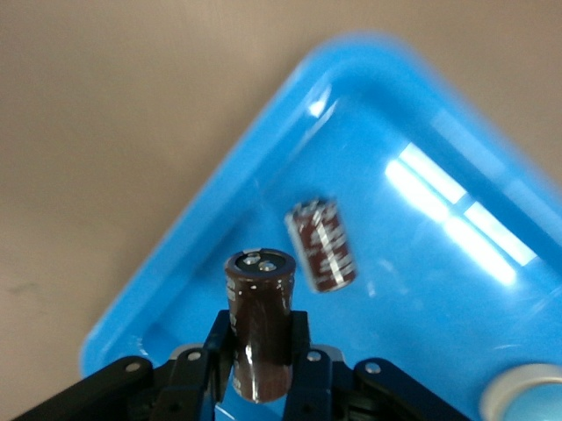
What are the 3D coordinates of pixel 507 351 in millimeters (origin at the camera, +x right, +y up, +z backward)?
(143, -88, -216)

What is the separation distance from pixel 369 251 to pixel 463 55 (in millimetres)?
119

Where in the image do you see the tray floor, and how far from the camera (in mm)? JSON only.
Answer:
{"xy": [439, 290], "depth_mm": 209}

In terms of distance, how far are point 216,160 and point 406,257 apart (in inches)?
5.02

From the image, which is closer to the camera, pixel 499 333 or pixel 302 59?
pixel 302 59

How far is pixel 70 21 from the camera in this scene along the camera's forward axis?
18.8 cm

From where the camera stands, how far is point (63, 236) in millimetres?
218

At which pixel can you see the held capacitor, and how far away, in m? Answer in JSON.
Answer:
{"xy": [261, 324], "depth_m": 0.130}

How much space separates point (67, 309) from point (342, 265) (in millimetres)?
190

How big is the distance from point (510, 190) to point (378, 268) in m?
0.08

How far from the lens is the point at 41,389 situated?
0.25m

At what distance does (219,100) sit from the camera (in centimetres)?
19.3

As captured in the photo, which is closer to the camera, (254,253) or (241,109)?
(254,253)

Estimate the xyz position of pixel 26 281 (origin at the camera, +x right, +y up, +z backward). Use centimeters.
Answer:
(-17.3, -4.5, -22.7)

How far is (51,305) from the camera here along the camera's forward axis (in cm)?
23.0

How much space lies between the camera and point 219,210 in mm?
173

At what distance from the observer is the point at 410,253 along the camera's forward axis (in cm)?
20.5

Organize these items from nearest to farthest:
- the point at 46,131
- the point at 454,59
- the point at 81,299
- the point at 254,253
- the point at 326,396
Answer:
the point at 326,396
the point at 254,253
the point at 454,59
the point at 46,131
the point at 81,299

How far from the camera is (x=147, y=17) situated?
0.18 m
